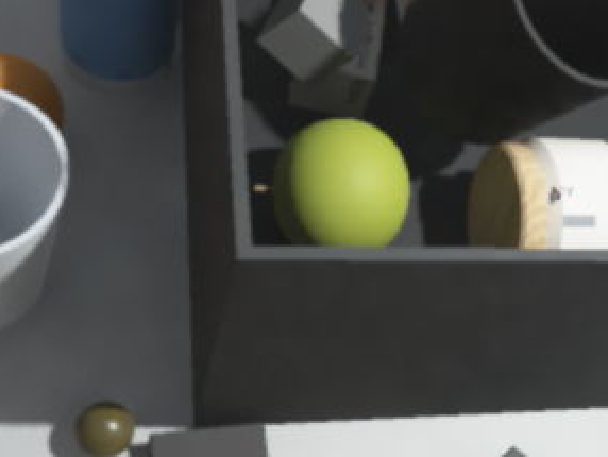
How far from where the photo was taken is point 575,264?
372mm

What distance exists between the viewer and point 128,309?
51.5 centimetres

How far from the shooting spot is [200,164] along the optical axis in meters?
0.477

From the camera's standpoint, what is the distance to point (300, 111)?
1.942 feet

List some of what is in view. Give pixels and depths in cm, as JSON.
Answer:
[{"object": "block", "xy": [207, 455], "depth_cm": 46.8}, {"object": "mug", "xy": [566, 1], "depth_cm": 51.1}]

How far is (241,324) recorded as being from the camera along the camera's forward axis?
1.283 ft

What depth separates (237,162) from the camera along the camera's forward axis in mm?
365
